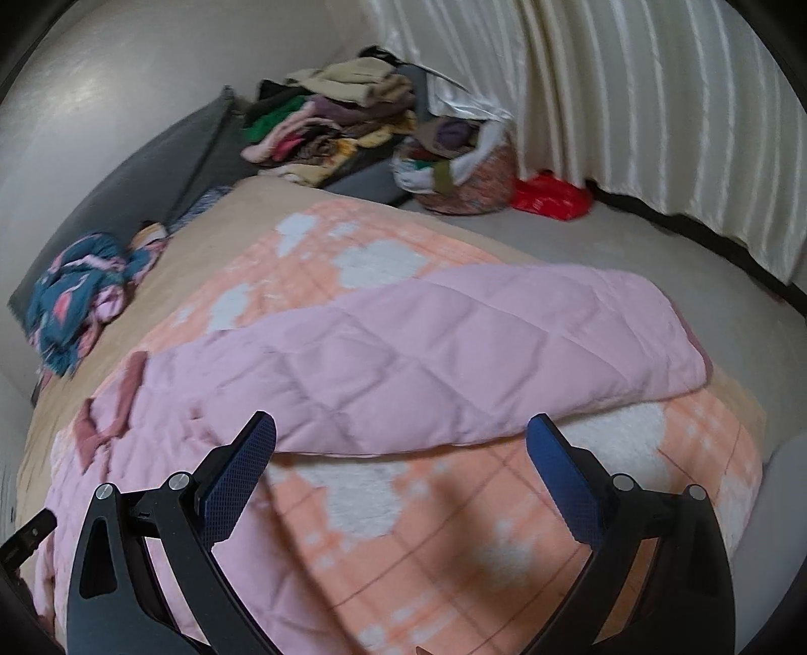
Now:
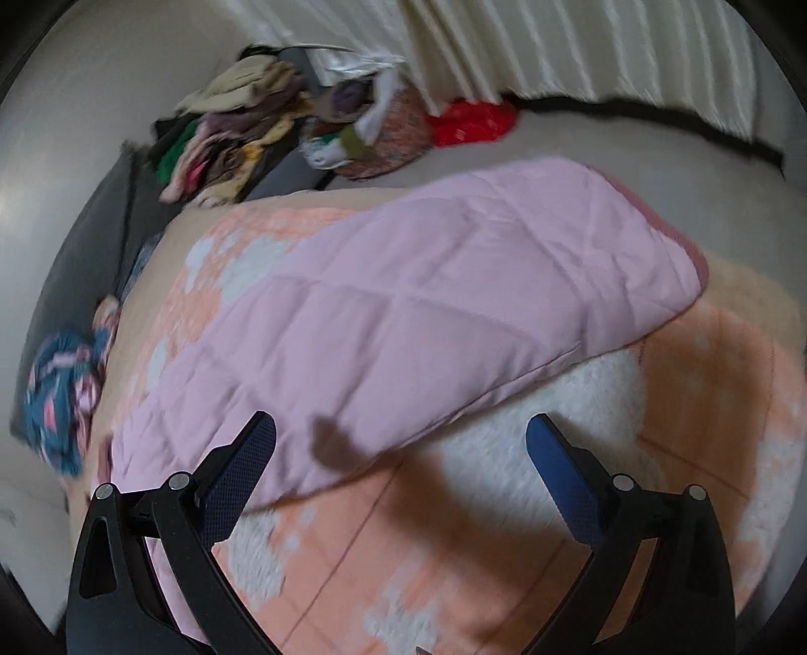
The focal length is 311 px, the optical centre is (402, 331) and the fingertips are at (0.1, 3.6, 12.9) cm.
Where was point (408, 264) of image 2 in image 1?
[561, 316]
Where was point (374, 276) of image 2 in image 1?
[539, 317]
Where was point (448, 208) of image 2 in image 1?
[586, 292]
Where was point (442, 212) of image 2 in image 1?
[583, 294]
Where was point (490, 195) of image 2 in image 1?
[607, 291]
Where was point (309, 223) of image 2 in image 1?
[452, 251]
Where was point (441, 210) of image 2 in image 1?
[582, 292]
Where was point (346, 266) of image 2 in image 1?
[510, 302]
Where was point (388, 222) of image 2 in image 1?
[542, 284]
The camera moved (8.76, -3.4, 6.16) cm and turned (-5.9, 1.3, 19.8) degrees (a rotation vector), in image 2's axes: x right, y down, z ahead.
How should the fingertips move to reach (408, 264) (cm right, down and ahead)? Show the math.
Same point in image 1: (561, 316)
Lens distortion: too large to triangulate
Depth ≈ 13.6 cm
Right of the camera = (x - centre x) * depth / focal length = (408 - 402) * 13.6 / 311 = 0.3 cm
Down from the camera = (y - centre y) * depth / focal length = (264 - 331) * 13.6 / 311 = -2.9 cm
Offset = (right, down, depth) - fingertips = (0.3, -2.9, 13.6) - (0.1, 3.6, 12.9) = (0.2, -6.5, 0.7) cm
Would the fingertips close on that exact spot? no
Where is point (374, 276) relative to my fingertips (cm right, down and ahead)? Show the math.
Same point in image 1: (539, 317)
Lens distortion: too large to triangulate
Depth ≈ 14.2 cm
Right of the camera = (x - centre x) * depth / focal length = (374 - 402) * 14.2 / 311 = -1.3 cm
Down from the camera = (y - centre y) * depth / focal length = (276 - 331) * 14.2 / 311 = -2.5 cm
Offset = (right, down, depth) - fingertips = (-1.3, -2.5, 14.2) - (0.1, 3.6, 12.9) = (-1.4, -6.1, 1.3) cm
Would the fingertips close on that exact spot? no
